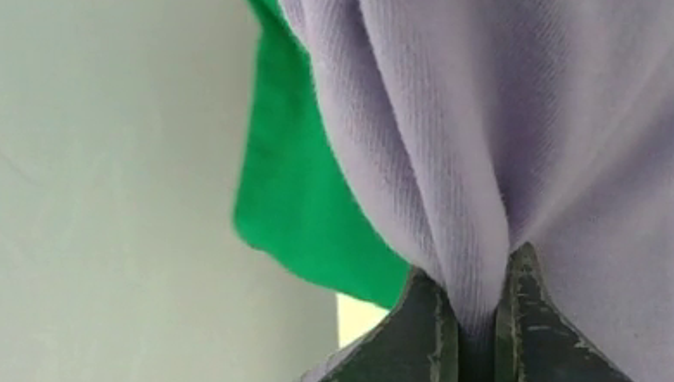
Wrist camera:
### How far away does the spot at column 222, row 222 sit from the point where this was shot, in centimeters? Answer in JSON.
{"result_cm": 51.2}

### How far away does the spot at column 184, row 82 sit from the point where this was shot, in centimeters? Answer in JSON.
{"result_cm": 48.6}

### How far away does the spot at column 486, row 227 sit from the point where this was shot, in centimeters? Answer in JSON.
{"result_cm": 11.4}

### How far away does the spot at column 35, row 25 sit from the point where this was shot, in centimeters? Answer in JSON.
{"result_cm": 43.7}

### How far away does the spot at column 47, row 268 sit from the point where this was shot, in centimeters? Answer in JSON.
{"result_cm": 45.4}

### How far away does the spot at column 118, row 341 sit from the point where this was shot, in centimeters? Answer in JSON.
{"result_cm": 48.1}

